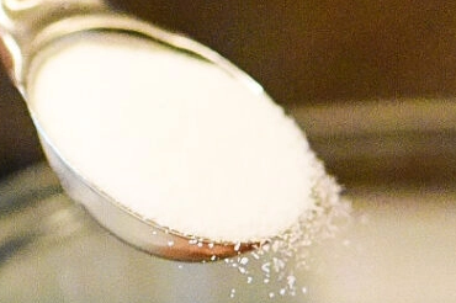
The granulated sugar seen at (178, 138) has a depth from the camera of 39.4 cm.
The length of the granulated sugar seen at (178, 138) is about 4.6 cm.
